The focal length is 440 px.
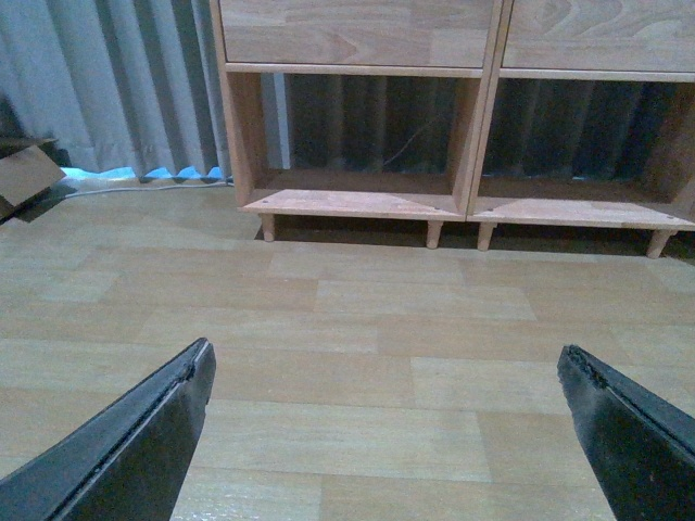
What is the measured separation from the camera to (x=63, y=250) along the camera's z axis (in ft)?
3.777

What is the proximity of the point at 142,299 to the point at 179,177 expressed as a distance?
0.729m

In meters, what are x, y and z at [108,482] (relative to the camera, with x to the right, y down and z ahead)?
(-0.036, 0.032, 0.064)

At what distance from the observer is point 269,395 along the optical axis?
767 millimetres

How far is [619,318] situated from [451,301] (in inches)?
15.23

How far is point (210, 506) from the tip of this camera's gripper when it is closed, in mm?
625

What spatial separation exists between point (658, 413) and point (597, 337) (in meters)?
0.994

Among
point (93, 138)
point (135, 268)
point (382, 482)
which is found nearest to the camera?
point (382, 482)

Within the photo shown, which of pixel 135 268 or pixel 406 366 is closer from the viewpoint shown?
pixel 406 366

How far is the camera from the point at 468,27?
875 mm

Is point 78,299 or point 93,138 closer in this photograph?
point 78,299

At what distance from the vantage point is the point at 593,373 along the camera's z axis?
9.0cm

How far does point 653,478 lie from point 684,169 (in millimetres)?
1406

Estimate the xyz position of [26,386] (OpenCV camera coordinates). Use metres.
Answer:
(-0.575, 0.216, 0.771)

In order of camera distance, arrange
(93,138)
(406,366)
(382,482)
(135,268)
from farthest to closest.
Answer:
1. (93,138)
2. (135,268)
3. (406,366)
4. (382,482)

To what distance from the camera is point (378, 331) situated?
3.030ft

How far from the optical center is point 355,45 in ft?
2.954

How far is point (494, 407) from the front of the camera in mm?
764

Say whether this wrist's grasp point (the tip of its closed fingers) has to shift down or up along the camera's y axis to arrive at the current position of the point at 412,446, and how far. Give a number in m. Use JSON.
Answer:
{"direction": "down", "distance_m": 0.267}

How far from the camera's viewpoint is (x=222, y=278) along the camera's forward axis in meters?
1.070

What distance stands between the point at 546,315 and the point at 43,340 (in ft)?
3.548

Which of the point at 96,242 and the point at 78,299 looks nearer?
the point at 78,299

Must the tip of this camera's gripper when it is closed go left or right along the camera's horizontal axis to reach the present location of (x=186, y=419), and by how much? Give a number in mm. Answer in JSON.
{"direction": "left", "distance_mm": 41}

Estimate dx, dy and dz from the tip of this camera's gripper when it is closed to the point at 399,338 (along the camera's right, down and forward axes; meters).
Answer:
(0.100, 0.128, 0.807)

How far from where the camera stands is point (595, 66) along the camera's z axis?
0.894m

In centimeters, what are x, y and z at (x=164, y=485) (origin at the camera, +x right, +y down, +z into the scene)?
(-3.4, 4.1, 8.0)

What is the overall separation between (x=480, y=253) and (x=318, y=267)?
1.496 ft
